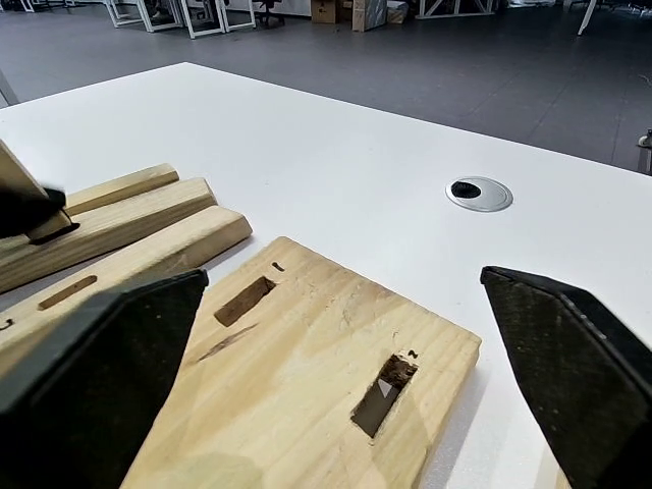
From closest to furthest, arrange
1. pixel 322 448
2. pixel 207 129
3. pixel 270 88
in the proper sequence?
pixel 322 448
pixel 207 129
pixel 270 88

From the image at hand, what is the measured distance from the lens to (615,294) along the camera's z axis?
0.639ft

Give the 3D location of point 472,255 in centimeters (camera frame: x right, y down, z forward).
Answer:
(9.8, -0.3, 22.6)

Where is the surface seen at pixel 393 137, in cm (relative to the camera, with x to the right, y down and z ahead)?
(6.8, -14.9, 37.4)

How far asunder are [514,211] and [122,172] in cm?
38.7

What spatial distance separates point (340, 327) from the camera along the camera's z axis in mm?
152

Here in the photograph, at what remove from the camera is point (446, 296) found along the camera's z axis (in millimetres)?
198

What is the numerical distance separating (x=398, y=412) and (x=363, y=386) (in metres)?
0.02

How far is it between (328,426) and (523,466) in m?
0.09

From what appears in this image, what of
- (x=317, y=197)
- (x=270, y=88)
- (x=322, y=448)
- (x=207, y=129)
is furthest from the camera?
(x=270, y=88)

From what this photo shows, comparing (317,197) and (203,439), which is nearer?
(203,439)

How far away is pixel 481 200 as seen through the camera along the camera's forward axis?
0.899ft

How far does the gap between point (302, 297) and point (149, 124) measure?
1.337 ft

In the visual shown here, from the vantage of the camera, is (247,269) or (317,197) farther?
(317,197)

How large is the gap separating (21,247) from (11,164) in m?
0.06

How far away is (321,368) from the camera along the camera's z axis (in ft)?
0.45

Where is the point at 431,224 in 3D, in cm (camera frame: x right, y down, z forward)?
(7.7, -2.9, 25.2)

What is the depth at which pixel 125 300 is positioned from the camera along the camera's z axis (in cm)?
6.2

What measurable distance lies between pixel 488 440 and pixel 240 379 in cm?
11.3

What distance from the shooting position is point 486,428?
14.3 cm

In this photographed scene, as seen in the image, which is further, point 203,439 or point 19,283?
point 19,283

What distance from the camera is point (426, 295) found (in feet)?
0.65

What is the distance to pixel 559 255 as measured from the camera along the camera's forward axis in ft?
0.73
